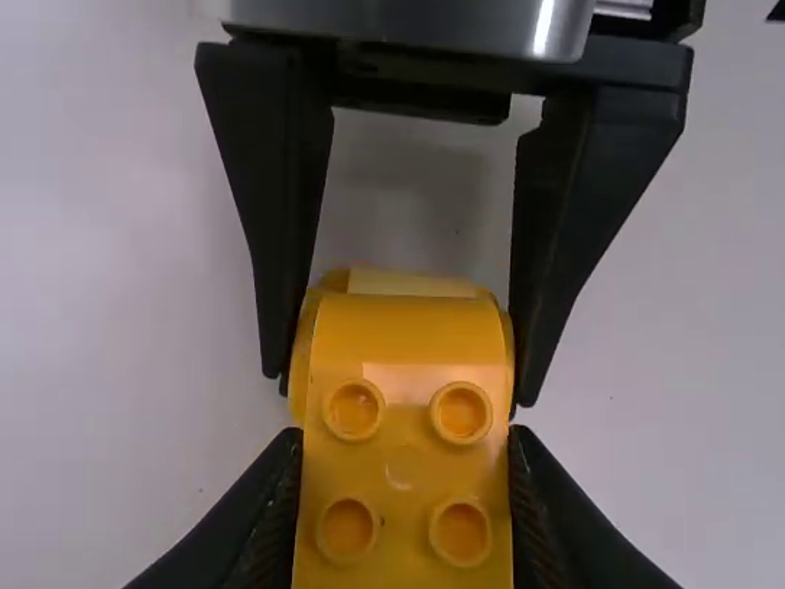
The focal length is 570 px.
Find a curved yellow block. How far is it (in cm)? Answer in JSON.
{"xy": [411, 469], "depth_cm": 8.8}
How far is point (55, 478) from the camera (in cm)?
15.1
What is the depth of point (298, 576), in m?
0.08
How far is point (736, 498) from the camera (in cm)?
16.2
